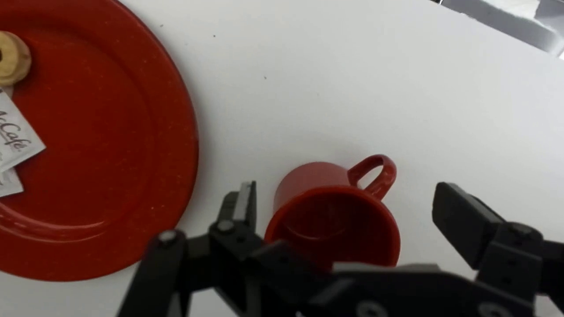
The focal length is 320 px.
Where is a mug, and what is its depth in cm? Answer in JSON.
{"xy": [332, 215], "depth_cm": 29.9}
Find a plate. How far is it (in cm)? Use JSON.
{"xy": [105, 131], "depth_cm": 27.6}
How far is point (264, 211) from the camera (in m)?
0.299
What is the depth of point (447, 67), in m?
0.268
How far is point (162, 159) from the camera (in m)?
0.271
